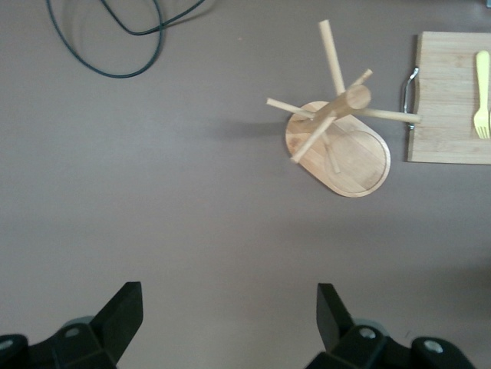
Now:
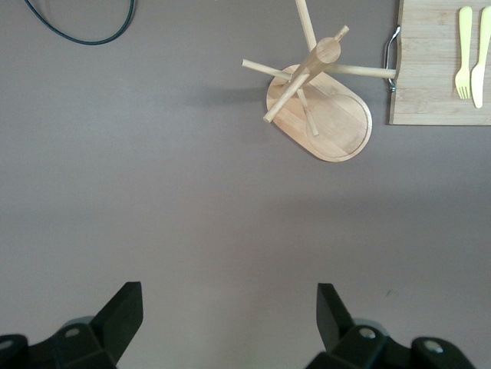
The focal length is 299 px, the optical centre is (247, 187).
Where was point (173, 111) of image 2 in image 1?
[193, 143]
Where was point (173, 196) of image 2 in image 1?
[189, 226]
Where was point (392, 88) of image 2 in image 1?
[410, 126]
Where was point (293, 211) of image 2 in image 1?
[309, 246]
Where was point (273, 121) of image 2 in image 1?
[291, 155]
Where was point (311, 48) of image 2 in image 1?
[338, 93]
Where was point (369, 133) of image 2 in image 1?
[387, 169]
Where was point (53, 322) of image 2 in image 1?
hidden
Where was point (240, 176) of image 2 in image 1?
[257, 208]
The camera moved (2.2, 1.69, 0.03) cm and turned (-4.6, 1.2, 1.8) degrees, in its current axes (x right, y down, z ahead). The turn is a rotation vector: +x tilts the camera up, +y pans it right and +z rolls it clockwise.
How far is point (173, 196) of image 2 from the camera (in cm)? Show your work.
Match in image 1: (189, 226)
Lens distortion: small
Corrected for the turn = (189, 226) rotated by (4.6, -1.2, -1.8) degrees = (184, 204)
Parallax in x = 184 - 173 = 11 px
Pixels from centre = 184 - 247 = -63 px
Depth = (focal length * move right - pixels from centre * move ahead) / parallax = (299 * 2.2 - (-63) * 0.03) / 11 = (657.8 - (-1.89)) / 11 = 659.69 / 11 = 60.0 cm
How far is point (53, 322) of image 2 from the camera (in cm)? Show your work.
Match in image 1: hidden, so can't triangulate
Depth by eye: about 64.7 cm
